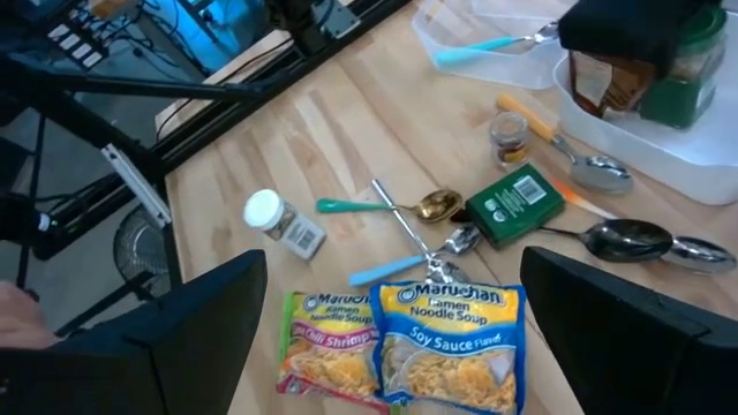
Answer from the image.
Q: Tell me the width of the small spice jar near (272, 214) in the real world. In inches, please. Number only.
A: 1.5
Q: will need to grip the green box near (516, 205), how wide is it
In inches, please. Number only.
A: 3.2
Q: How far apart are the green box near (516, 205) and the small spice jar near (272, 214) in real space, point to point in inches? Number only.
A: 9.9
